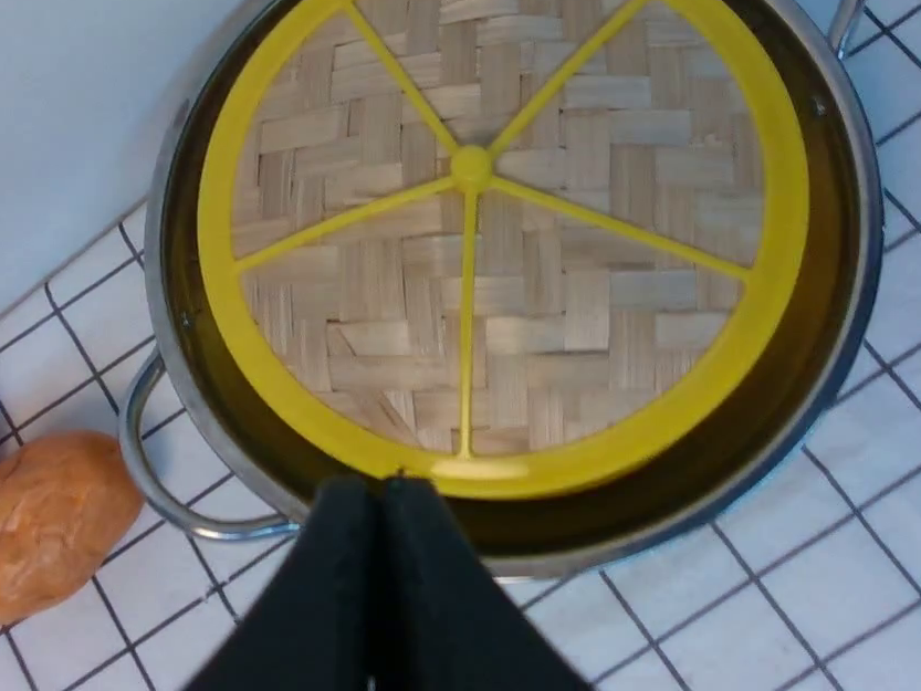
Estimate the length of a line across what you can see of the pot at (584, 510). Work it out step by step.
Real size ≈ 27.6 cm
Edges: (146, 236), (880, 236)
Apparent size = 880 - 146 = 734 px
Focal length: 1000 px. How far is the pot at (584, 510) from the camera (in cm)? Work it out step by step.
Distance = focal length * real size / apparent size = 1000 * 27.6 / 734 = 37.6 cm
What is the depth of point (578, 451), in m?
0.337
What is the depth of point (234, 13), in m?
0.435
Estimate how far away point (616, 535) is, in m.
0.342
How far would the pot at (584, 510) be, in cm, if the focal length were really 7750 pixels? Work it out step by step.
Distance = focal length * real size / apparent size = 7750 * 27.6 / 734 = 291.4 cm
